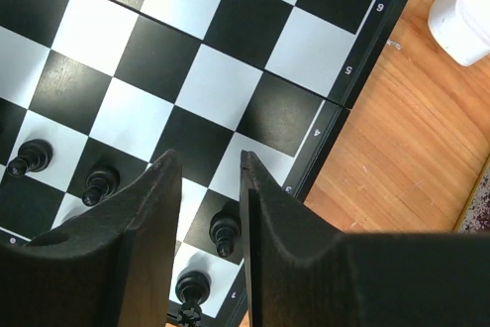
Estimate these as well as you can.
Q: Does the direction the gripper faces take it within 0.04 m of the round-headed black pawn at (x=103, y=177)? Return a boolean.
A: false
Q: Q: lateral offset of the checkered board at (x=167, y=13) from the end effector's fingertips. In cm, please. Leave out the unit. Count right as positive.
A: -2.1
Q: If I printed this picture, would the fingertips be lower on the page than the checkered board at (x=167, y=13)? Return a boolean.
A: true
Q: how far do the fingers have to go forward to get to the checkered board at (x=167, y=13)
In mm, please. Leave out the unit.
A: 76
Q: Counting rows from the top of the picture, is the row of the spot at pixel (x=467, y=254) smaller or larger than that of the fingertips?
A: larger
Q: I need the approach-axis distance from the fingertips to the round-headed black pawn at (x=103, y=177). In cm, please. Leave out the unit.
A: 2.3
